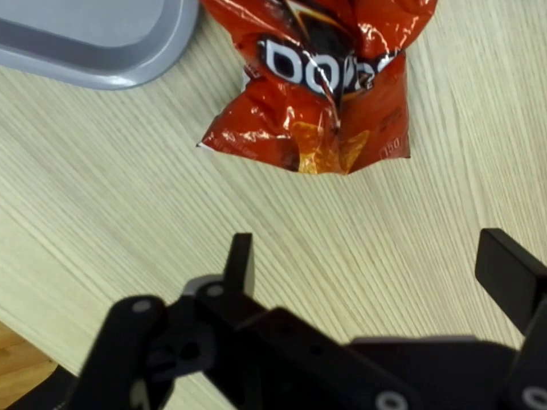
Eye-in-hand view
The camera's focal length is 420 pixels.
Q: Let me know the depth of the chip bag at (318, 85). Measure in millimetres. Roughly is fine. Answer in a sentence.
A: The depth is 173 millimeters.
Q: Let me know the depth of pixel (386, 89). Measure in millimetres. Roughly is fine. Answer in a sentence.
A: The depth is 209 millimeters.
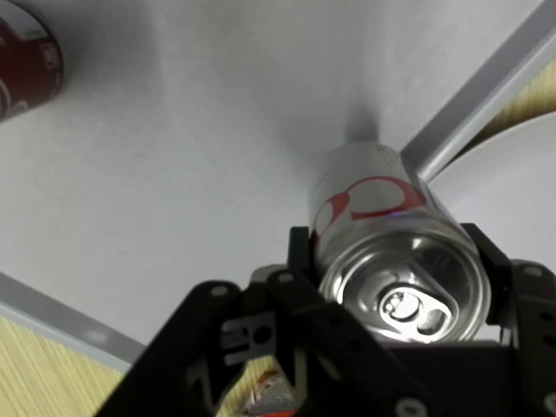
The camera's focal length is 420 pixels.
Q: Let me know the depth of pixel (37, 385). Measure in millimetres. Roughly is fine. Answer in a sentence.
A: The depth is 362 millimeters.
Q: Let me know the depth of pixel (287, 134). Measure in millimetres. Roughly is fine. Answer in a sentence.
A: The depth is 250 millimeters.
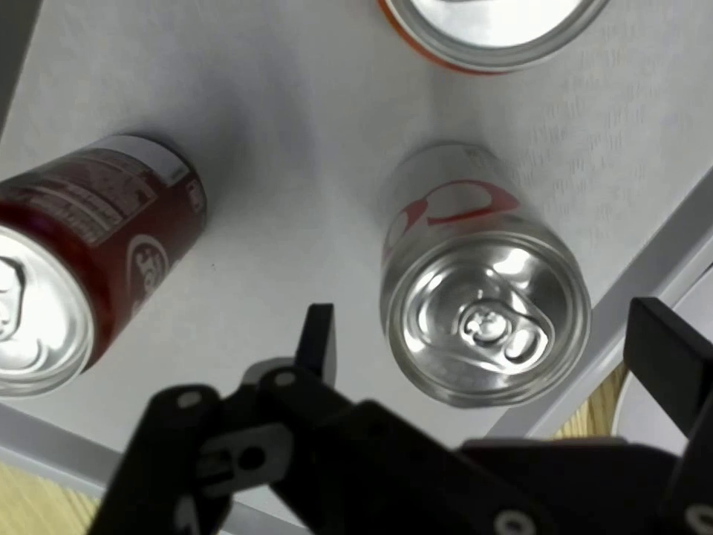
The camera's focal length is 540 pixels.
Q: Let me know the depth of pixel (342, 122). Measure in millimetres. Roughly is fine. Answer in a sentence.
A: The depth is 224 millimeters.
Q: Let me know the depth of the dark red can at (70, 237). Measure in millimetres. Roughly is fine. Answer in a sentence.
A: The depth is 146 millimeters.
